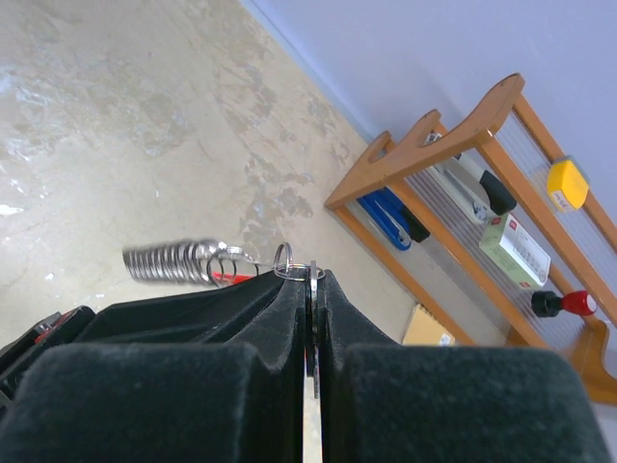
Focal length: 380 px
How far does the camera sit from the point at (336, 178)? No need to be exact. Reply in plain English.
The depth of the point at (336, 178) is 63 cm.
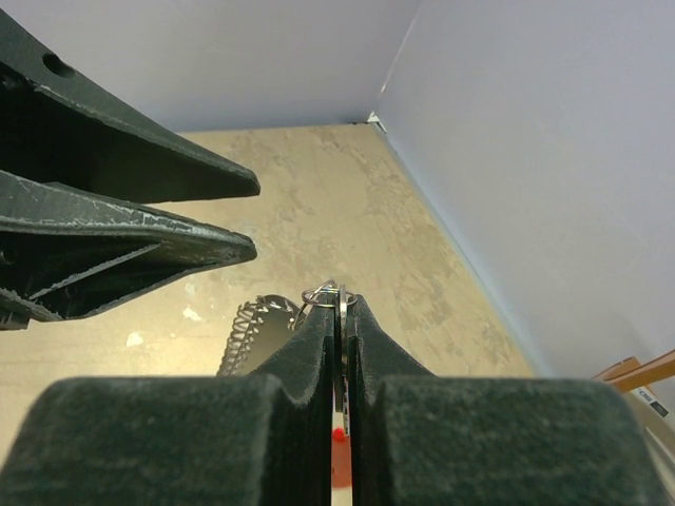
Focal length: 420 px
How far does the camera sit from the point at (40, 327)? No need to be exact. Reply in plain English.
The depth of the point at (40, 327) is 46 cm.
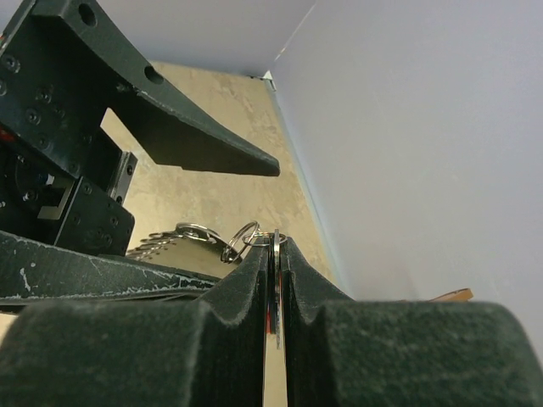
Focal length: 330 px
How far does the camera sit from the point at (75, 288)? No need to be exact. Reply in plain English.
The depth of the point at (75, 288) is 11 cm.
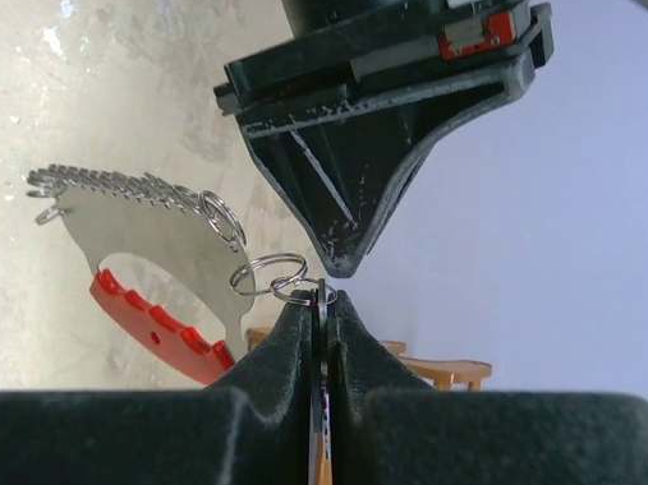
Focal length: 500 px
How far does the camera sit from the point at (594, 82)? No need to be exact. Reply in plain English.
The depth of the point at (594, 82) is 64 cm.
